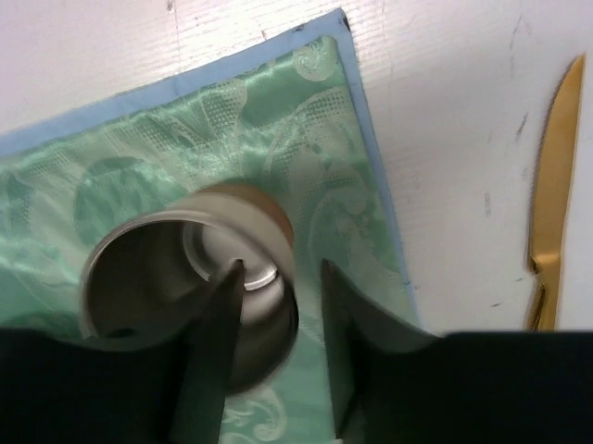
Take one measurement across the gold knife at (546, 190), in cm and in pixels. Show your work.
Actual span ≈ 2.0 cm
Edges: (534, 189), (569, 193)
Span in the image = √((569 − 534)² + (193 − 189)²) = 35 px
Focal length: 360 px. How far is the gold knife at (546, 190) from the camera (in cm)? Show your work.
Depth = focal length × actual span / span in the image = 360 × 2.0 / 35 = 20.6 cm
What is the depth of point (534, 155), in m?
0.20
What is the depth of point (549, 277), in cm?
21.8
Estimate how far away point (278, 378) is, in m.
0.26
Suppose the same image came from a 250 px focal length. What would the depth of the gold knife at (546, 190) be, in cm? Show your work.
Depth = focal length × actual span / span in the image = 250 × 2.0 / 35 = 14.3 cm
